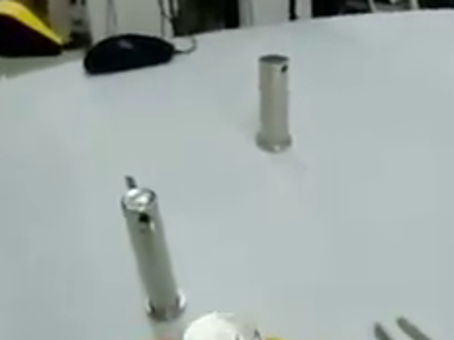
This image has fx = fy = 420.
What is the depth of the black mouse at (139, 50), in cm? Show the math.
Real size ~ 10.4 cm
Endpoints: (85, 58), (172, 46)
Size in pixels = sqrt((172 - 85)**2 + (58 - 46)**2) = 88 px
Distance from the camera = focal length * real size / size in pixels = 420 * 10.4 / 88 = 49.6 cm
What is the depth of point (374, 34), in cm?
54.5
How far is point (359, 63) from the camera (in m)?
0.437
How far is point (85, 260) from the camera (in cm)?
20.9
